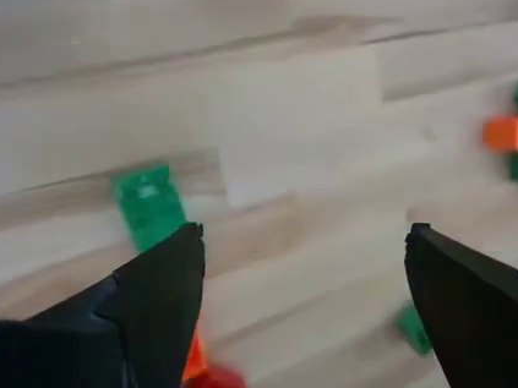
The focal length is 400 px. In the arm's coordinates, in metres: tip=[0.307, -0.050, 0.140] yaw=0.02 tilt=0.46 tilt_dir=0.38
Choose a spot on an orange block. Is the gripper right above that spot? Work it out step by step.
Orange block: pixel (516, 132)
Spot straight below the gripper: (184, 161)
Gap right in the image: about 0.255 m
Gap up in the image: about 0.011 m
Image right, in the arm's axes = (cos(yaw), sin(yaw)) = (cos(0.02), sin(0.02)) = (1.000, 0.020)
Image up, in the arm's axes = (-sin(yaw), cos(yaw)) = (-0.020, 1.000)
Move = gap right * image right + gap up * image up = 0.255 * (1.000, 0.020) + 0.011 * (-0.020, 1.000) = (0.255, 0.016) m
Goal = tip + move = (0.307, -0.050) + (0.255, 0.016) = (0.562, -0.034) m
Length of the move = sqrt(0.255^2 + 0.016^2) = 0.256 m
Lined up (within 0.02 m)? 0.256 >= 0.02, so no
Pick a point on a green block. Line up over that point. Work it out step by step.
Green block: pixel (146, 192)
Spot straight below the gripper: (184, 161)
Gap right in the image: about -0.025 m
Gap up in the image: about -0.013 m
Image right, in the arm's axes = (cos(yaw), sin(yaw)) = (cos(0.02), sin(0.02)) = (1.000, 0.020)
Image up, in the arm's axes = (-sin(yaw), cos(yaw)) = (-0.020, 1.000)
Move = gap right * image right + gap up * image up = -0.025 * (1.000, 0.020) + (-0.013) * (-0.020, 1.000) = (-0.025, -0.013) m
Goal = tip + move = (0.307, -0.050) + (-0.025, -0.013) = (0.282, -0.063) m
Length of the move = sqrt((-0.025)^2 + (-0.013)^2) = 0.028 m
Lined up to begin with (within 0.02 m)? 0.028 >= 0.02, so no
